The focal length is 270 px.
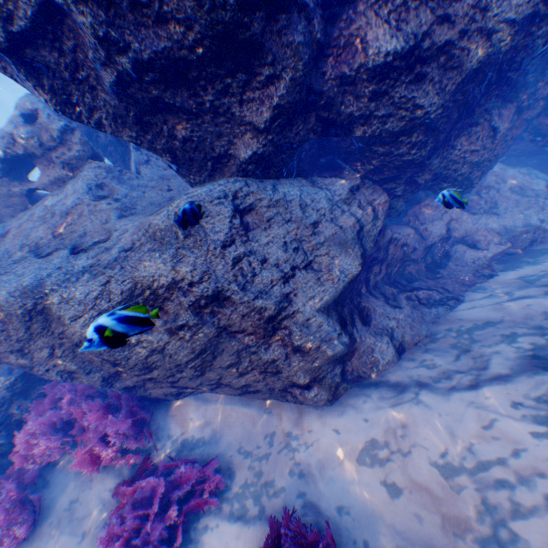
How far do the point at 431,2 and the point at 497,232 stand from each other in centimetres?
572

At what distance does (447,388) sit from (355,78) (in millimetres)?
4318

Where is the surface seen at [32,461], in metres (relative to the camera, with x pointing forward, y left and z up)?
(4.93, 4.34, -3.37)

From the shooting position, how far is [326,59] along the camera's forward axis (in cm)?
344

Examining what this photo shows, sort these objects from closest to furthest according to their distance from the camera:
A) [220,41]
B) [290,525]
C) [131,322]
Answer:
[131,322]
[220,41]
[290,525]

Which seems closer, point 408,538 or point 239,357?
point 408,538

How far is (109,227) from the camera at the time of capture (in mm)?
4305

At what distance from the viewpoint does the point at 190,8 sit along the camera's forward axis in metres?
2.46

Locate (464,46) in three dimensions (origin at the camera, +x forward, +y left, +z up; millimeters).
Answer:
(3359, -2336, 2787)

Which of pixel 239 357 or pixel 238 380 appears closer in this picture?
pixel 239 357

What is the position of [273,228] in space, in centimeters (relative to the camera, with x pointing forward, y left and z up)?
(409, 1, 68)

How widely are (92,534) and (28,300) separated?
364cm

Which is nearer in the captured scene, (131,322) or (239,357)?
(131,322)

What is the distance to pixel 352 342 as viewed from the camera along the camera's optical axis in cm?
439

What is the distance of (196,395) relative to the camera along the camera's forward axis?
543 cm

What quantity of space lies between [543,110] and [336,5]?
18.6 ft

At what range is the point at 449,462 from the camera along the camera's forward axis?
305 centimetres

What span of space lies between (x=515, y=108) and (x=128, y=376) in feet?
28.2

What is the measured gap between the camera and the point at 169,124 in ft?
11.2

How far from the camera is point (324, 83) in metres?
3.56

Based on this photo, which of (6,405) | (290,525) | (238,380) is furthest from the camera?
(6,405)

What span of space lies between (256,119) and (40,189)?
5.13m

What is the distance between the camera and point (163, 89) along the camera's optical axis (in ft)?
9.83
